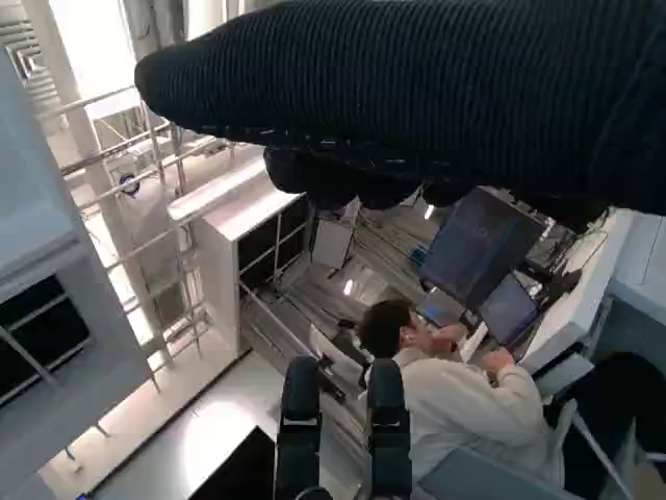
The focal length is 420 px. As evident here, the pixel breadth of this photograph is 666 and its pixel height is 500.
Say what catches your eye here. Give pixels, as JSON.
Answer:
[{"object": "person", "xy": [447, 391]}, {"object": "laptop", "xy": [509, 309]}]

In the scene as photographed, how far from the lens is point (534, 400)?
0.960m

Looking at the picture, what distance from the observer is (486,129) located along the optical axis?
6.2 centimetres
